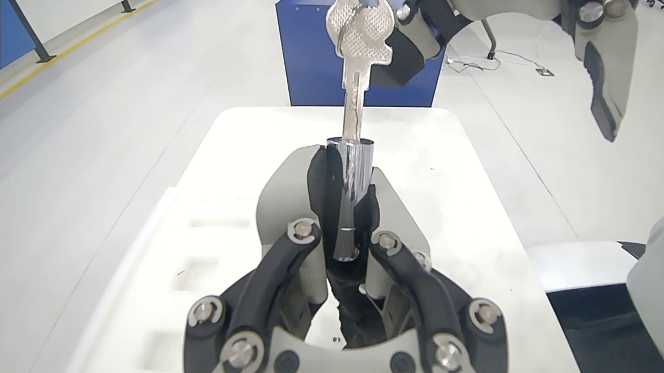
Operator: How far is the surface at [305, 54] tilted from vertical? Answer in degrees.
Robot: 3
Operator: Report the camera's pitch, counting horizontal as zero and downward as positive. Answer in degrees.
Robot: 47
